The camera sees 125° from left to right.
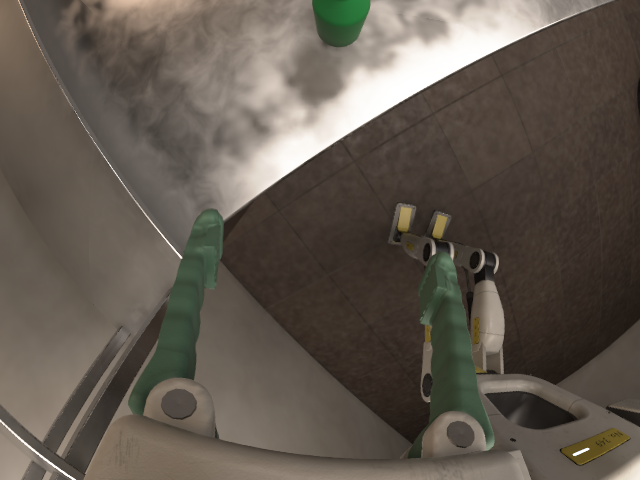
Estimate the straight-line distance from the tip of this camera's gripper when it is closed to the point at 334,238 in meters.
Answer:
1.353

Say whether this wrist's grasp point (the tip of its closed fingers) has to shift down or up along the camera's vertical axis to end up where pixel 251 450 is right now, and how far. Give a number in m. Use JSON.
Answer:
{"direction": "down", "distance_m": 0.034}

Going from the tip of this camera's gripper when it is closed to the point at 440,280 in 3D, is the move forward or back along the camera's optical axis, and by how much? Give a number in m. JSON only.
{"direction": "back", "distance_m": 0.031}

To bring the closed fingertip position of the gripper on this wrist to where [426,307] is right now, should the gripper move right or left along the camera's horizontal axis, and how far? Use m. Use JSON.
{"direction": "right", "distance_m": 0.053}

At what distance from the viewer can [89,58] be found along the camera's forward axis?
0.379 meters

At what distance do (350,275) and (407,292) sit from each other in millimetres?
366

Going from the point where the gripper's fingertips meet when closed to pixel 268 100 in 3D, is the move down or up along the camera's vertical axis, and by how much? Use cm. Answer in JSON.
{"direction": "up", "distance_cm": 23.2}

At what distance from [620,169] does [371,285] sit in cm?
197.6

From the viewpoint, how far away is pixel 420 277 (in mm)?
1615

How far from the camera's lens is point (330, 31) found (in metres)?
0.303

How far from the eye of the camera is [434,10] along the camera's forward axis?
350 millimetres

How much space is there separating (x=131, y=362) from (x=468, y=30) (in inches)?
28.98

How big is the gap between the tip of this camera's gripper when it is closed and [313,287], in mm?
1512

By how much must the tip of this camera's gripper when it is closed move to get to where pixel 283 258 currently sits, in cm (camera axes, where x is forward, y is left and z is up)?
(141.3, 20.2, -9.3)

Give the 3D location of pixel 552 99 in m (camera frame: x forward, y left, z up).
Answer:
(1.119, -1.268, 0.766)

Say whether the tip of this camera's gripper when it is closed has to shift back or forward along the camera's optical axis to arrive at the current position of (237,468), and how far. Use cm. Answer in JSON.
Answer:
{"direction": "back", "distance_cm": 13.5}

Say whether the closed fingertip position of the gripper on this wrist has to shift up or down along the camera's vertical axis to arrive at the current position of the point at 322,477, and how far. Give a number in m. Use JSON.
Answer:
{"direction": "down", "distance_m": 0.037}

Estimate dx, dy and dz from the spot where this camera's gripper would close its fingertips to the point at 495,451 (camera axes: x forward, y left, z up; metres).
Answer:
(-0.126, -0.040, -0.045)

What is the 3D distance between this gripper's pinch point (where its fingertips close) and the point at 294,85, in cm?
35.3

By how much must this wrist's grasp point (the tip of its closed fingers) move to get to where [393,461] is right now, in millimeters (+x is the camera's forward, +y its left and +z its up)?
(-127, -12, -40)
